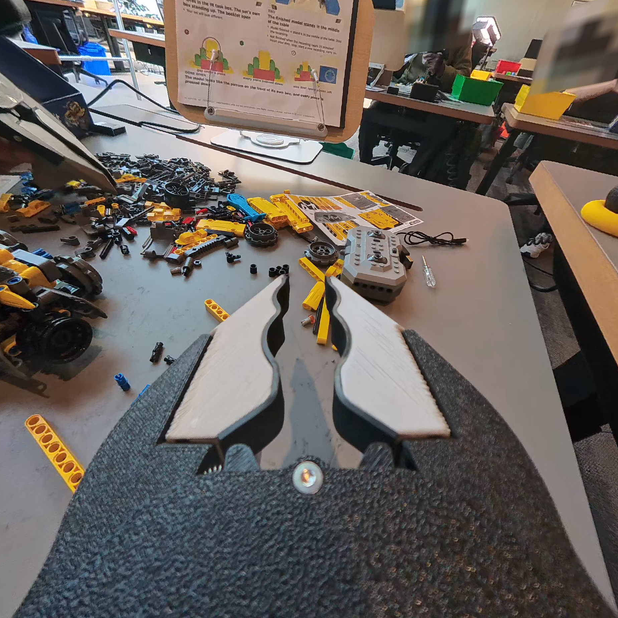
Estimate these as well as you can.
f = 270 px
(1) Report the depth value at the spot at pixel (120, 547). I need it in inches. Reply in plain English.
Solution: The spot at pixel (120, 547) appears at a camera distance of 1.7in.
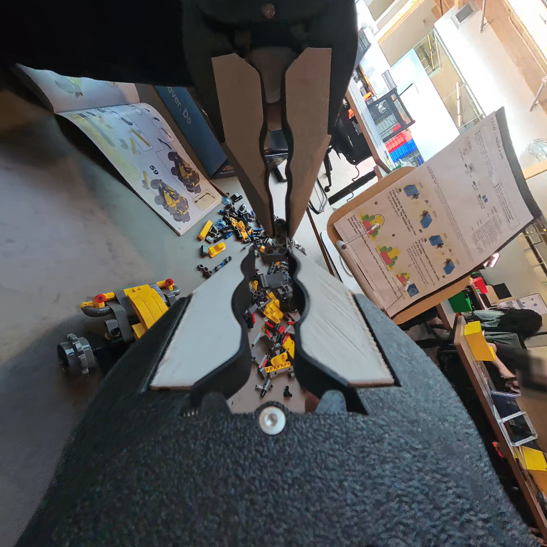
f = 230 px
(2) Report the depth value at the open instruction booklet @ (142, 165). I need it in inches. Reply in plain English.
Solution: The open instruction booklet @ (142, 165) appears at a camera distance of 12.1in.
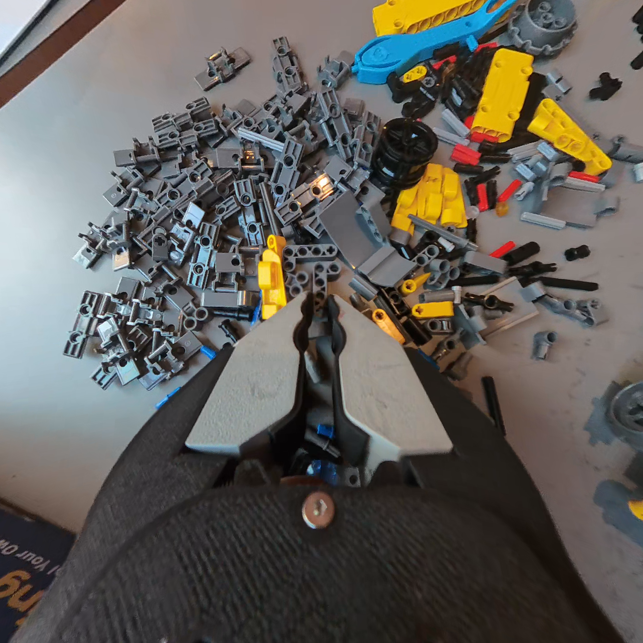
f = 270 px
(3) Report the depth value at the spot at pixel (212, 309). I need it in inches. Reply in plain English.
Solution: The spot at pixel (212, 309) appears at a camera distance of 6.1in.
